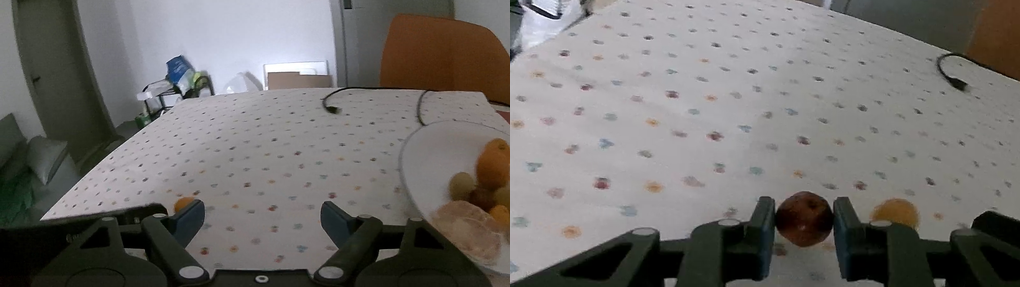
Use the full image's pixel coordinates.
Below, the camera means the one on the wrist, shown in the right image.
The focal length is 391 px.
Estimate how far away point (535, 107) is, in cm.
18.2
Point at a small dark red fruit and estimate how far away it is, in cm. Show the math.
Location: (804, 219)
Edges: (785, 199), (825, 239)
Size in the image = sqrt((825 - 785)**2 + (239 - 199)**2) = 57 px
Physical size ~ 2.1 cm
Distance = focal length * physical size / size in the image = 391 * 2.1 / 57 = 14.4 cm
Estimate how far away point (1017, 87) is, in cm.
48.9
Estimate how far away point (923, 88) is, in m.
0.371
